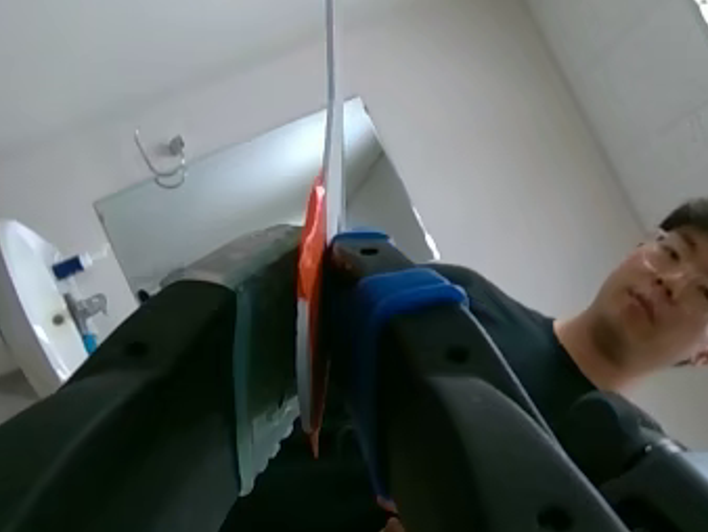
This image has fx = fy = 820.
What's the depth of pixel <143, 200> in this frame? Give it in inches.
95.0 inches
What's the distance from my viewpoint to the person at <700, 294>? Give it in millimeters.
939 millimeters
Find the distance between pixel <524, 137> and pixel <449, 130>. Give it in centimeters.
22.9 centimeters
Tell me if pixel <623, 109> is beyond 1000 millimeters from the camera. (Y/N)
Y
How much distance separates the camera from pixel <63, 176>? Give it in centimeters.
229.1 centimeters
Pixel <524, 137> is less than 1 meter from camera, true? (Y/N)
N
